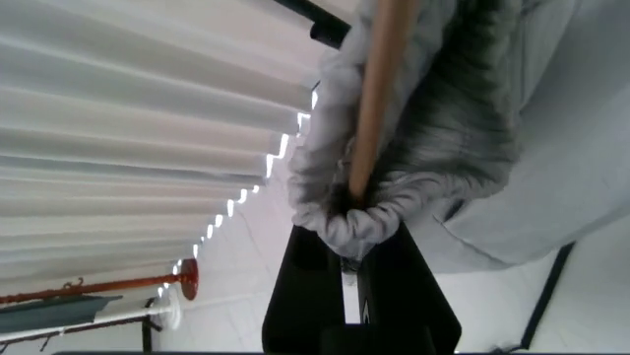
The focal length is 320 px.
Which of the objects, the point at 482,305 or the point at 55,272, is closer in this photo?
the point at 482,305

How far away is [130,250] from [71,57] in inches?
59.76

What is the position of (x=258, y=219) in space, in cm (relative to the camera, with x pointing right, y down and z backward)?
(-32.6, 24.8, -193.8)

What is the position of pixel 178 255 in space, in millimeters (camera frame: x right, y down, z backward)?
(-1075, 623, -2560)

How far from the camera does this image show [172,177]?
164.0 cm

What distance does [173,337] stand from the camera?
2.758 meters

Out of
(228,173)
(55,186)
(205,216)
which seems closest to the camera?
(55,186)

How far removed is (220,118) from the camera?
1.458 m

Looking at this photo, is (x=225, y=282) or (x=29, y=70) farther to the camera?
(x=225, y=282)

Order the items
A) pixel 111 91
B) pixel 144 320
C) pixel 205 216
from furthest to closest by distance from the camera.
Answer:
pixel 144 320, pixel 205 216, pixel 111 91

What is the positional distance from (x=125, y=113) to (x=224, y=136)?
451 millimetres

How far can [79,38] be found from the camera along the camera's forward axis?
1004 millimetres

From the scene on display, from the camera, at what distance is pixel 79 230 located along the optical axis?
1.742m

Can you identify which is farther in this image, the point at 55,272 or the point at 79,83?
the point at 55,272

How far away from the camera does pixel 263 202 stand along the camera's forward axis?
75.01 inches

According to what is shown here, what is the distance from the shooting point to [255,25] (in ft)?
3.884

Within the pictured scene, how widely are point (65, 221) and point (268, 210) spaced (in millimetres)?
1051

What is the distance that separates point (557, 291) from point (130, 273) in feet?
8.809

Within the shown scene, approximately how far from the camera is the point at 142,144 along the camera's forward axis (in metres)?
1.433

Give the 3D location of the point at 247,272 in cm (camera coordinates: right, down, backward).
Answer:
(-40.0, 58.2, -197.3)

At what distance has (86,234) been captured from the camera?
180.1 centimetres

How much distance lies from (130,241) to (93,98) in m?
1.195

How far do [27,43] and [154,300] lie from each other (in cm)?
280.1
